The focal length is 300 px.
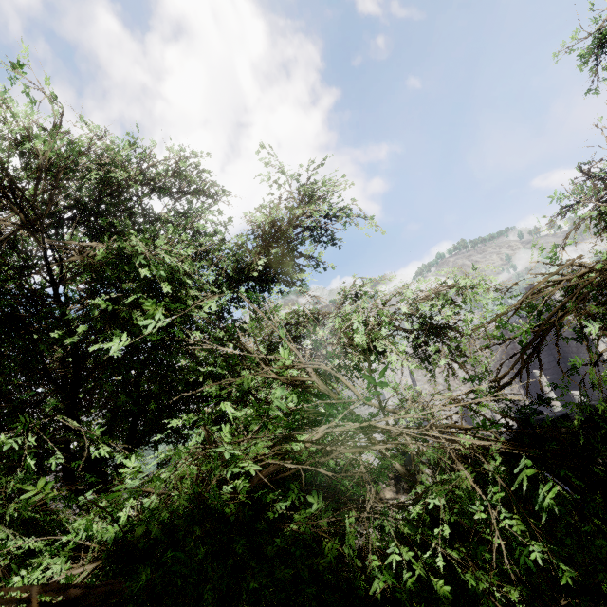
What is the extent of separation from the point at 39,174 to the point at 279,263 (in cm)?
353

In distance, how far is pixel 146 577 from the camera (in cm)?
110

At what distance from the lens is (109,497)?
121 cm

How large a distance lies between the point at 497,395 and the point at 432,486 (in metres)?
0.77

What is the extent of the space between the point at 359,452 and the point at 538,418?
20.8ft

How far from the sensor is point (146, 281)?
3.39 meters

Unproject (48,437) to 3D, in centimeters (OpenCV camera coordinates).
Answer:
(-205, 108, 244)

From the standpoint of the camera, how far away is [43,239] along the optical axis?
2.75 metres

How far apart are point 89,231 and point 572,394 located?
897 inches

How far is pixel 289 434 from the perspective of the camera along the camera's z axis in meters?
1.43

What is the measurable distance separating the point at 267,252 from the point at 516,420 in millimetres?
3753

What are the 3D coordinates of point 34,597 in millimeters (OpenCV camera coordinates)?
(-548, 600, 618)

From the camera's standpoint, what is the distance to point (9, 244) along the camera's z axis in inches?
112

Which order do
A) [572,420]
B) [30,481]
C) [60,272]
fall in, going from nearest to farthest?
[30,481] < [60,272] < [572,420]

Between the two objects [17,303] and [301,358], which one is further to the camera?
[17,303]

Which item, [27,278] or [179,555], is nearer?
[179,555]

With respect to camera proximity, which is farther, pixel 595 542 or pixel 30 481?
pixel 30 481

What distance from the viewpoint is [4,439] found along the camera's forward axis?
2.41m

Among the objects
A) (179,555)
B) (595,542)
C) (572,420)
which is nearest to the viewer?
(179,555)

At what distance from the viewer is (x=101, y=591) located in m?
1.00

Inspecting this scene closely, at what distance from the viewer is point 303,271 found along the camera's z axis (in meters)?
5.82

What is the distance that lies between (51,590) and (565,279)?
97.6 inches

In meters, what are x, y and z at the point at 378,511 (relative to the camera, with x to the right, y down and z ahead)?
(0.39, 1.08, 1.58)
